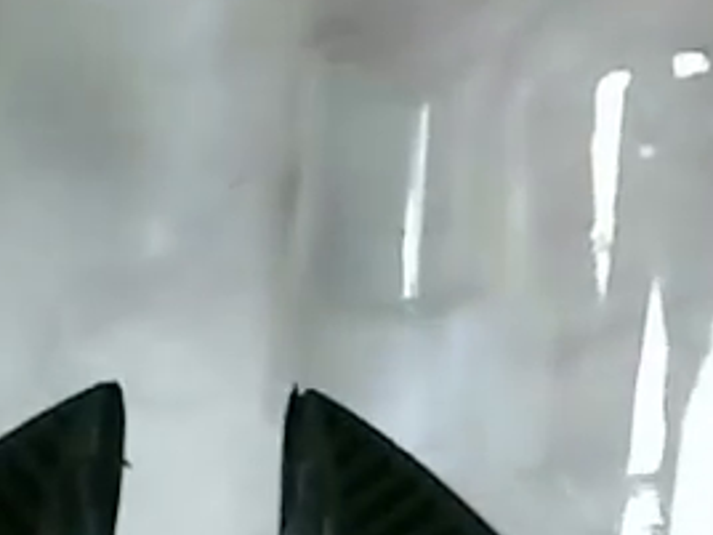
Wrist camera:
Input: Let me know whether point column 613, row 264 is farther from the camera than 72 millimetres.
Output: yes
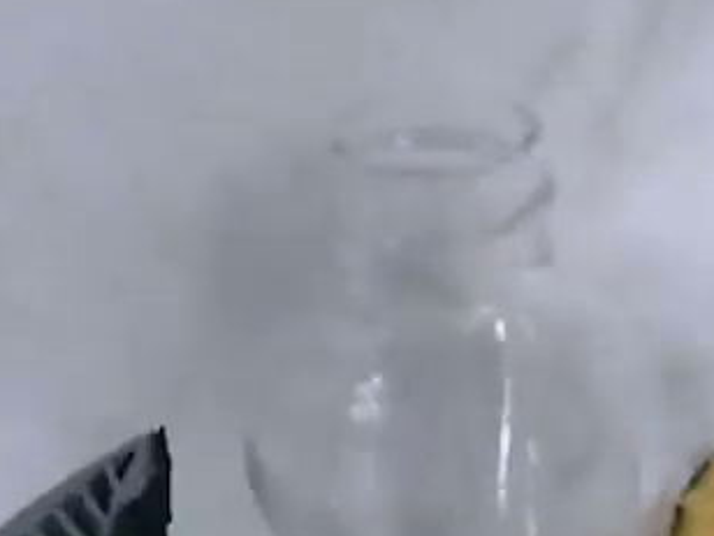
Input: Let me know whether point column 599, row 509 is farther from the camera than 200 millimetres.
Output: no
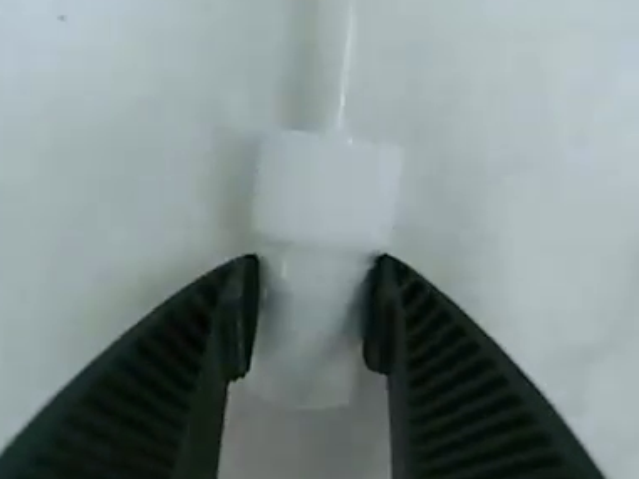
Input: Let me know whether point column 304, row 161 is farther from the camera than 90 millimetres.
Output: yes
